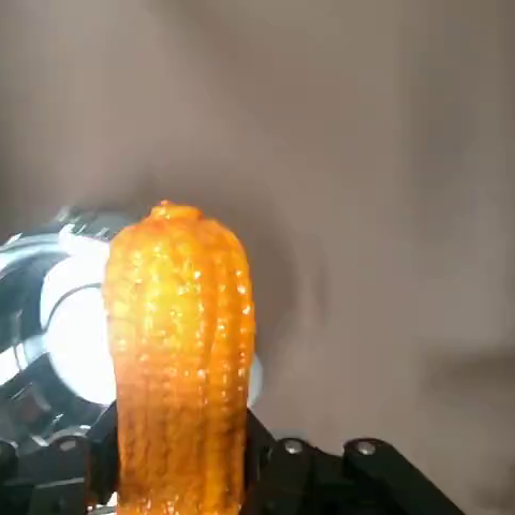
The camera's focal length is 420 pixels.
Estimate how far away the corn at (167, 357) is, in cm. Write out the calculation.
Physical span: about 4.3 cm
Opposite edges: (112, 357), (252, 357)
Span in pixels = 252 - 112 = 140 px
Distance from the camera = focal length * physical span / span in pixels = 420 * 4.3 / 140 = 12.9 cm
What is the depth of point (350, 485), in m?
0.09
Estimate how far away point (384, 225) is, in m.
0.41
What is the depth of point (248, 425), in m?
0.12
